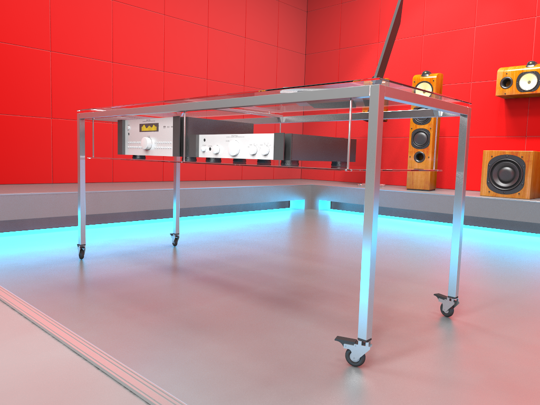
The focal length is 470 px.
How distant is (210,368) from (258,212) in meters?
3.16

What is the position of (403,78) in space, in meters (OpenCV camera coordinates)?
(1.36, -1.27, 4.79)

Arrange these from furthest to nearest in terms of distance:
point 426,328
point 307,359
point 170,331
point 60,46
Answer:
1. point 60,46
2. point 426,328
3. point 170,331
4. point 307,359

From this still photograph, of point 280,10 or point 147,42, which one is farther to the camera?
point 280,10

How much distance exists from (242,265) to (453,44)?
3.42 metres

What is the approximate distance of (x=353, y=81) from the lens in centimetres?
110

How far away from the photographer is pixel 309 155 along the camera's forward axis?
1.40 meters

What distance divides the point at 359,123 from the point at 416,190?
1.32 m

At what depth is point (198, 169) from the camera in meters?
4.63

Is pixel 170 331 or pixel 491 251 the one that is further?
pixel 491 251

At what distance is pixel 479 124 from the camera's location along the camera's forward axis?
4293 mm

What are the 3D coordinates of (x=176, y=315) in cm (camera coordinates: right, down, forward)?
(-29, 35, 147)

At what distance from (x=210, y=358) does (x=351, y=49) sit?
4.66 metres

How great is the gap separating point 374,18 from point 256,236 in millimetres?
3191

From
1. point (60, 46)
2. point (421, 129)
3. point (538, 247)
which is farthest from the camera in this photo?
point (421, 129)

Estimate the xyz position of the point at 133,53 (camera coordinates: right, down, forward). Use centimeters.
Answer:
(-117, -128, 402)

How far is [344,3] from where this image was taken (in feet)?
17.2

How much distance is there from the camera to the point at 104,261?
216cm

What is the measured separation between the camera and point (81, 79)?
12.2 feet

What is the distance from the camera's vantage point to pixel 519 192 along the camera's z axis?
11.6 ft

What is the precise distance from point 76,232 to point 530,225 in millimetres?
3220

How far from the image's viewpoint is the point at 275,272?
6.72 ft

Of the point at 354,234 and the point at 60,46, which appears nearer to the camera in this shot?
the point at 354,234
